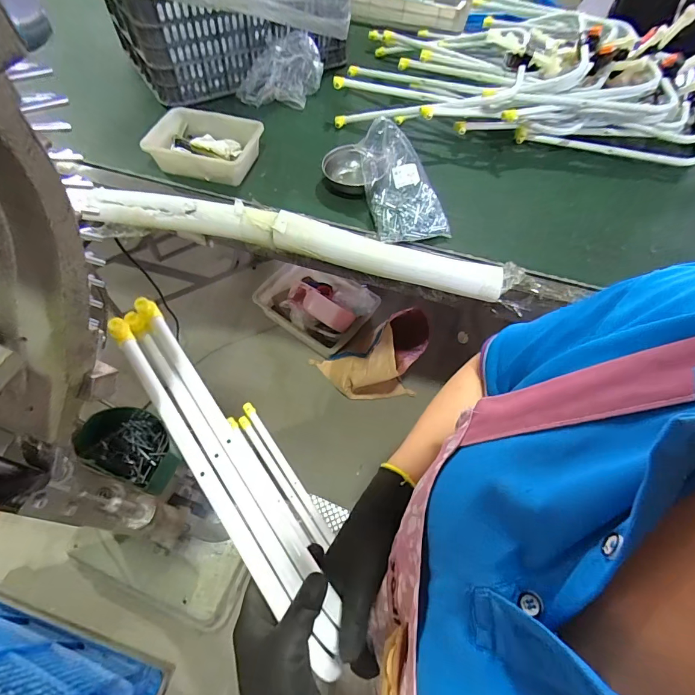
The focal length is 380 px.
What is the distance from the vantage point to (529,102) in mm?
959

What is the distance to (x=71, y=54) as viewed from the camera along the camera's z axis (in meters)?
1.304

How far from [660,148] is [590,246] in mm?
456

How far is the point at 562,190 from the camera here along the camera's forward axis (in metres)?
0.944

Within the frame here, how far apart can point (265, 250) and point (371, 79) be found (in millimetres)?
683

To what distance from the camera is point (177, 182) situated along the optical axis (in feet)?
2.930

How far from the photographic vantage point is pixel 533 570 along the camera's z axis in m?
0.193

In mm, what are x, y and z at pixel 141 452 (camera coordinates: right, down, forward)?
(-323, 165, 600)

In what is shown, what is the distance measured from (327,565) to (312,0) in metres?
1.328

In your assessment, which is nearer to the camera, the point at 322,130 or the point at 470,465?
the point at 470,465

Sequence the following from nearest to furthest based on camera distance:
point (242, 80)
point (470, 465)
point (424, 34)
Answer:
1. point (470, 465)
2. point (242, 80)
3. point (424, 34)

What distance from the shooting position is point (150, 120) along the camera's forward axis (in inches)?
40.72

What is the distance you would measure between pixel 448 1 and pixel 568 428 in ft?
6.304

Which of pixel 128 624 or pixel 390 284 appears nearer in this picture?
pixel 390 284

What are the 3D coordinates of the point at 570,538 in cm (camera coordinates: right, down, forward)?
(10.7, 9.1, 18.3)

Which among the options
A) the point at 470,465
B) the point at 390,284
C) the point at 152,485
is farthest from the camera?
the point at 390,284

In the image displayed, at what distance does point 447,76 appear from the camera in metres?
1.077

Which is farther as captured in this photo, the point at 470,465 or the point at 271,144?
the point at 271,144

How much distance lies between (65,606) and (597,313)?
1585 mm

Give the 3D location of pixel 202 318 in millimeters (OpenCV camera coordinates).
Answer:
(-666, -134, 1760)

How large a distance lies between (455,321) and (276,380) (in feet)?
2.777

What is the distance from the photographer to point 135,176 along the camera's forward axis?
0.891 m

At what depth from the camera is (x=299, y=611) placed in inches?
12.32
